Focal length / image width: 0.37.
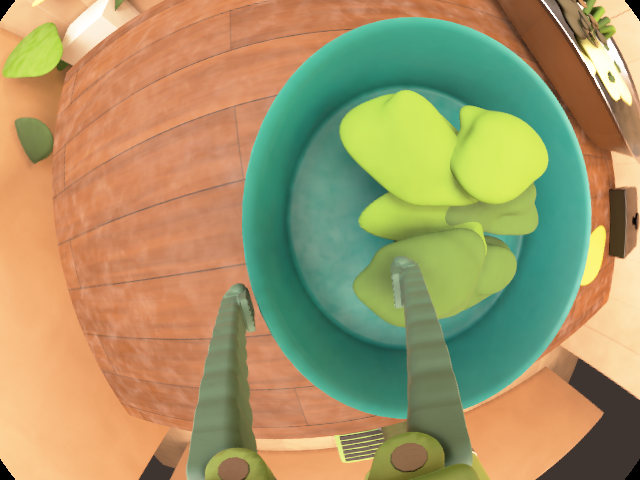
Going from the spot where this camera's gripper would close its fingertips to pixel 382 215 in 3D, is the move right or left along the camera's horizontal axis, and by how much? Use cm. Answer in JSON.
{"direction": "right", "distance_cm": 7.1}

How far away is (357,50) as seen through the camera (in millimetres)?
199

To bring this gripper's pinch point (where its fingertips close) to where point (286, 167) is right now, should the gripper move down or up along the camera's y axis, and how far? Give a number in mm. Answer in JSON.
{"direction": "up", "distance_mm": 146}

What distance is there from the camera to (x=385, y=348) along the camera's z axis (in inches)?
15.34

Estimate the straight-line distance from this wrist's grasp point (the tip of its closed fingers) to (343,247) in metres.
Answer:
0.157

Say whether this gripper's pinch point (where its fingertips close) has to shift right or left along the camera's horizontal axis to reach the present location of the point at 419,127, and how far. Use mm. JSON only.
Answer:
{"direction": "right", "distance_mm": 103}

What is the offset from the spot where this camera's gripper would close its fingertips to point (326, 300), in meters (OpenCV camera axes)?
(0.010, 0.053, 0.159)

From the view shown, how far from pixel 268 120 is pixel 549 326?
502 mm

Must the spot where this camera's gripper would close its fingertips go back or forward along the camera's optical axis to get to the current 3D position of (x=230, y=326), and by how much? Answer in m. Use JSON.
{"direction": "back", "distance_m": 0.088}

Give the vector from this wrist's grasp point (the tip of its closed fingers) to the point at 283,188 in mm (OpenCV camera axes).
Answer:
(-52, -121, 87)

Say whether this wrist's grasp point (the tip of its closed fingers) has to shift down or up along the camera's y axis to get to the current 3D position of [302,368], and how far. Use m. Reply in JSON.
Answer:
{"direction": "down", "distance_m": 0.084}

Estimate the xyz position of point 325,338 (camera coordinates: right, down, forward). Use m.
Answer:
(0.008, 0.140, 0.313)

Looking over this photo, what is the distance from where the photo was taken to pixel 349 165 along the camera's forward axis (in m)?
0.360

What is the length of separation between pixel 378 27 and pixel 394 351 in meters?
0.490

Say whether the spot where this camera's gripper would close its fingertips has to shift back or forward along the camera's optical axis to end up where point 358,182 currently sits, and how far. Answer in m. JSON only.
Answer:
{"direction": "forward", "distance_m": 0.135}

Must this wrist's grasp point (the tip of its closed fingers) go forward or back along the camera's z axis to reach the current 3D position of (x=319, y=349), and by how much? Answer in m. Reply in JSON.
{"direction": "forward", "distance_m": 0.042}

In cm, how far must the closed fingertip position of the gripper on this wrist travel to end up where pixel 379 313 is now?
7.4

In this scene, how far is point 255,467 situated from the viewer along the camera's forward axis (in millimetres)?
39

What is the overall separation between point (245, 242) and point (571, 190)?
50.7 cm

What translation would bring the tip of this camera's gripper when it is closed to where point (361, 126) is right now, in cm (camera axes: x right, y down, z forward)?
(4.3, -17.1, -0.2)
